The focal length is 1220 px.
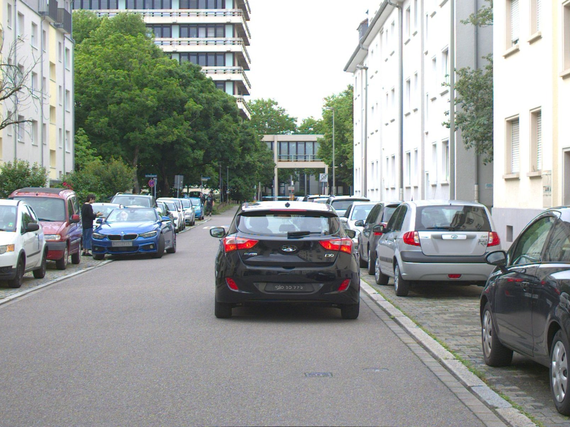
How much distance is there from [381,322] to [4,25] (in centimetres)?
4819

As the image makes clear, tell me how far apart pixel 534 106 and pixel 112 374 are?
1995 cm

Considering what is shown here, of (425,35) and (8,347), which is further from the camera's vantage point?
(425,35)

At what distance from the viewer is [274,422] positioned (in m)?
8.40

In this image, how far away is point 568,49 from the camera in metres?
25.8

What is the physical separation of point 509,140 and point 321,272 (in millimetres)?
18785

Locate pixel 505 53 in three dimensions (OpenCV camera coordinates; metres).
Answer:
(5.84, -4.23, 32.33)

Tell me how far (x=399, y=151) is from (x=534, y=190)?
29.7 meters

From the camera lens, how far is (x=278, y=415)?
859cm

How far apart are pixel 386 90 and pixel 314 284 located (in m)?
51.7

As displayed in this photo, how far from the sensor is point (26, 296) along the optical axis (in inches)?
779

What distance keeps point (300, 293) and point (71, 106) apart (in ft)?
221

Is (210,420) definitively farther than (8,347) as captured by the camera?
No

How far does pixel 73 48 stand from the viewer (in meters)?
79.9

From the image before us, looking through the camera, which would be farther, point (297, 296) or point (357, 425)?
point (297, 296)

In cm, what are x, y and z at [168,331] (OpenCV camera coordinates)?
(-132, 133, 1391)

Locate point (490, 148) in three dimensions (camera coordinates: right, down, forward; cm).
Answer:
(651, -203, 3866)

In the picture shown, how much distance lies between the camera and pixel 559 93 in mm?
26213

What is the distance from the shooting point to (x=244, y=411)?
8.76 metres

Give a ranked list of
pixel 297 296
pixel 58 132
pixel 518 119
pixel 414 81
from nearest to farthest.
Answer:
pixel 297 296
pixel 518 119
pixel 414 81
pixel 58 132

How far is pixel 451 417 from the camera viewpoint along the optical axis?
27.8 ft

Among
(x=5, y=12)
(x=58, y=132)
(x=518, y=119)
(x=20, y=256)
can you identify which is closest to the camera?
(x=20, y=256)

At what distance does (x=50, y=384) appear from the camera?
33.1 ft
